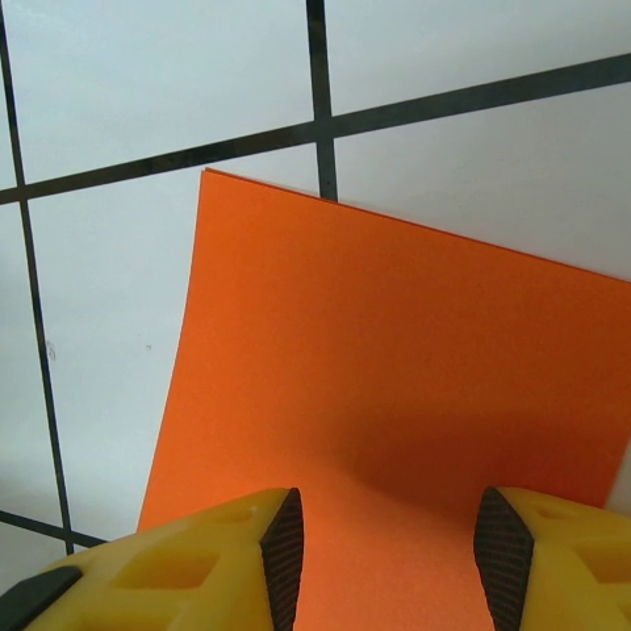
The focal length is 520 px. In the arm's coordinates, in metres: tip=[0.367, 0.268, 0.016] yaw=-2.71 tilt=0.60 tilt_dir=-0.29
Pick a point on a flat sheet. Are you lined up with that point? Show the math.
Flat sheet: at (412, 342)
Spot straight below the gripper: (411, 499)
Gap right in the image ≈ 0.001 m
Gap up in the image ≈ 0.030 m
Image right, in the arm's axes = (cos(yaw), sin(yaw)) = (cos(-2.71), sin(-2.71)) = (-0.908, -0.418)
Image up, in the arm's axes = (-sin(yaw), cos(yaw)) = (0.418, -0.908)
Move = gap right * image right + gap up * image up = 0.001 * (-0.908, -0.418) + 0.030 * (0.418, -0.908) = (0.012, -0.028) m
Target = tip + move = (0.367, 0.268) + (0.012, -0.028) = (0.379, 0.240) m
Distance to move = sqrt(0.012^2 + (-0.028)^2) = 0.030 m
Lined up (within 0.02 m)? 0.030 >= 0.02, so no
